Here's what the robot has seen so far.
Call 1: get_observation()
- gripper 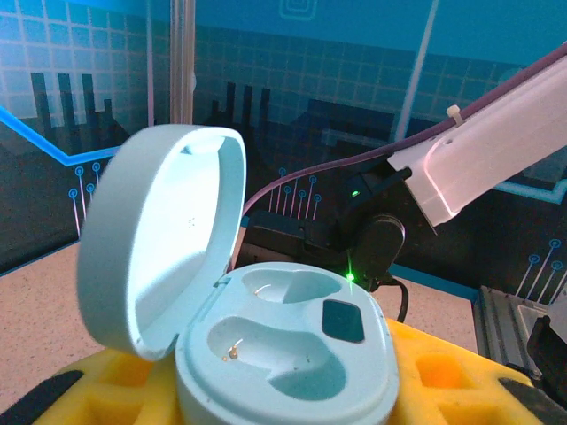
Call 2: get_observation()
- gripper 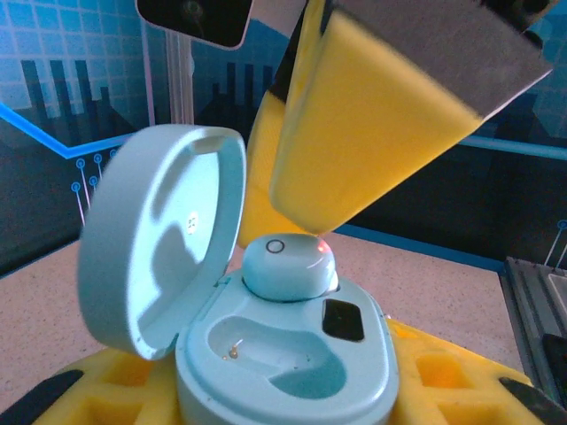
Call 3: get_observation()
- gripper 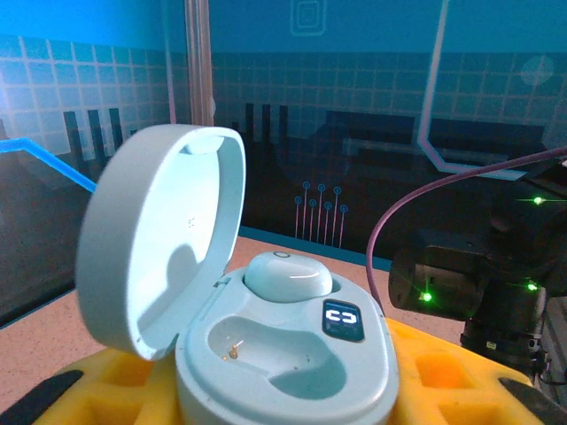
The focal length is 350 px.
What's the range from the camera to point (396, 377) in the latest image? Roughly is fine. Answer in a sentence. Relative to the camera, point (396, 377) in the latest image sits at a depth of 68 mm.
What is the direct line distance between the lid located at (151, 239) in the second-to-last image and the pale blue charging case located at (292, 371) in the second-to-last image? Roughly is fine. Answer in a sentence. The segment joining the lid located at (151, 239) in the second-to-last image and the pale blue charging case located at (292, 371) in the second-to-last image has a length of 36 mm.
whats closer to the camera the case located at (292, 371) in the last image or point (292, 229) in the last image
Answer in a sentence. Weighing the case located at (292, 371) in the last image against point (292, 229) in the last image for camera distance, the nearer is the case located at (292, 371) in the last image.
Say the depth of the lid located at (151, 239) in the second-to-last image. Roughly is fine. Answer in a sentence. The depth of the lid located at (151, 239) in the second-to-last image is 66 mm.
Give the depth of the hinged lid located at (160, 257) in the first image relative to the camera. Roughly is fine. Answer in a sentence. The hinged lid located at (160, 257) in the first image is at a depth of 70 mm.
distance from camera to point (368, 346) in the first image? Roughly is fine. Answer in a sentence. Seen from the camera, point (368, 346) in the first image lies at a depth of 61 mm.
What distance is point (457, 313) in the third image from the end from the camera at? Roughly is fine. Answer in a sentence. The distance between the lens and point (457, 313) in the third image from the end is 595 mm.
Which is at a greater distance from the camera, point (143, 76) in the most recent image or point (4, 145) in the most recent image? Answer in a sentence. Of point (143, 76) in the most recent image and point (4, 145) in the most recent image, the camera is farther from point (143, 76) in the most recent image.
